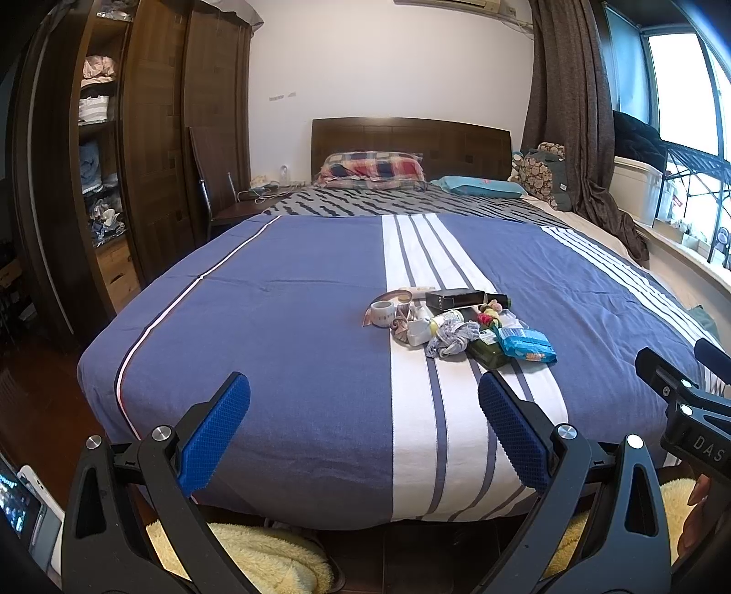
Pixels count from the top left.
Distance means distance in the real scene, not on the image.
- How far is it from the spot at 493,305 over to the spot at 351,415? Tell me briefly.
- ~26.0 centimetres
- The spot at 473,340 and the spot at 312,343: distance? Tell me briefly.
- Roughly 20.3 centimetres.
- How far is the spot at 312,343 from where the picture was taken? Tell me briefly.
- It's about 36.1 centimetres away.
- How far off is the spot at 421,345 from whoever took this picture? Tell me briefly.
- About 35.5 centimetres from the camera.
- How far away from the viewer does the spot at 351,415 sit? Tell me briefly.
- 26.5 centimetres from the camera.
